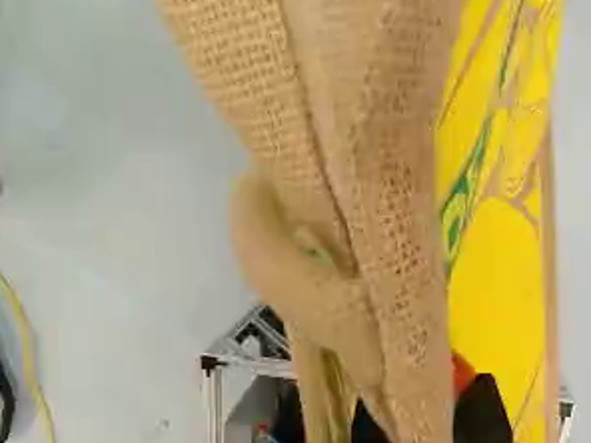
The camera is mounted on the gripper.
the depth at the spot at pixel column 26, row 290?
1.50 m.
Estimate depth: the spot at pixel column 16, row 372.
1.57 m.
How far off is the spot at pixel column 148, row 100 from whoever took this picture?
1.30 m.
Given 0.5 m, is the spot at pixel column 570, row 306 nearer the camera than that? Answer yes or no.
No.
what depth is the spot at pixel column 166, row 232 at
1.36 m.
